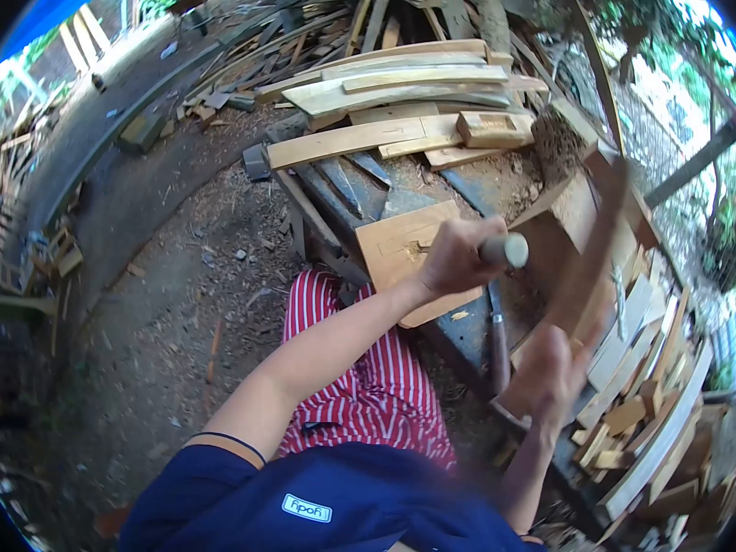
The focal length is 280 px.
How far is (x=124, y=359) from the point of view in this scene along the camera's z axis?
101.0 cm

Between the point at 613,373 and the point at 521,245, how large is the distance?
1.411ft

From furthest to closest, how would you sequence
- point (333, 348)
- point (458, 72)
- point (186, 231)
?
point (186, 231), point (458, 72), point (333, 348)

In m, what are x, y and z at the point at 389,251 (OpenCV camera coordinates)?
(0.036, -0.040, 0.462)

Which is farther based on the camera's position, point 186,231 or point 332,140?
point 186,231

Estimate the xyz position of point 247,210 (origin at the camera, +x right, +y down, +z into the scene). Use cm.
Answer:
(-54.9, -29.9, 117.8)

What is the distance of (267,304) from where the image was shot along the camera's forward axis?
1.107 m

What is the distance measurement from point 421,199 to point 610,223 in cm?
35.0

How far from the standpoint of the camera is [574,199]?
1.172 ft

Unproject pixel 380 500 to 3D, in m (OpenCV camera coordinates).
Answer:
(0.010, 0.182, 0.176)

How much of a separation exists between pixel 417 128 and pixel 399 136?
0.044m

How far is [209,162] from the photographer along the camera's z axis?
1.188m

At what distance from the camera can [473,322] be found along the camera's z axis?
47.6cm

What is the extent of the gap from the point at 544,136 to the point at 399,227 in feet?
1.344

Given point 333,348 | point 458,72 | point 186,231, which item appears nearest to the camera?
point 333,348

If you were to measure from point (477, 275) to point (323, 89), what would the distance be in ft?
1.586

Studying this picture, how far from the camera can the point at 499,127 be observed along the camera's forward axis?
0.502 m

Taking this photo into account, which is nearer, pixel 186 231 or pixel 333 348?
pixel 333 348

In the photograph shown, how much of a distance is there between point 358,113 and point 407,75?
141 millimetres

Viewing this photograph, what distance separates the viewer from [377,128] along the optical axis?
51.4cm

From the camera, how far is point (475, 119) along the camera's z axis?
49.0cm

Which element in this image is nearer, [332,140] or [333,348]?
[333,348]

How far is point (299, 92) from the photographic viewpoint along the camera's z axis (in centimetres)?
48.6
